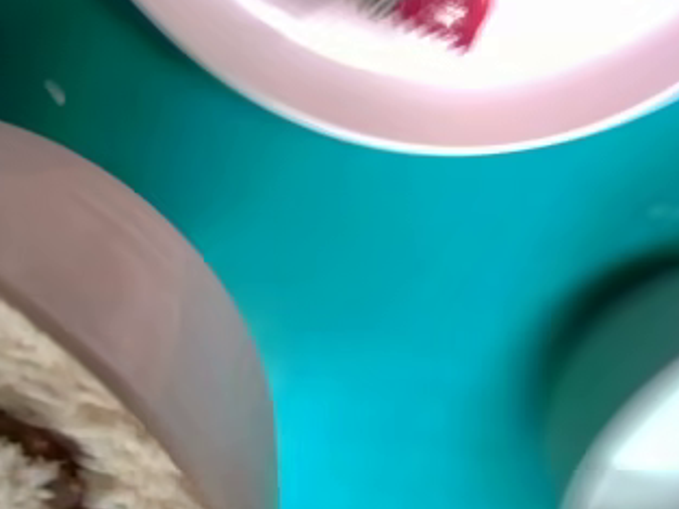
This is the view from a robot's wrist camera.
> When you look at this photo, can you tell me which of the two, pixel <315, 79> or pixel <419, 382>, is positioned farther away from the camera that took it?
pixel <419, 382>
> Can you measure pixel <567, 215> to pixel <319, 37>, in m?
0.085
> Pick the nearer of pixel <276, 419> and the small pinkish plate at pixel <447, 107>.
small pinkish plate at pixel <447, 107>
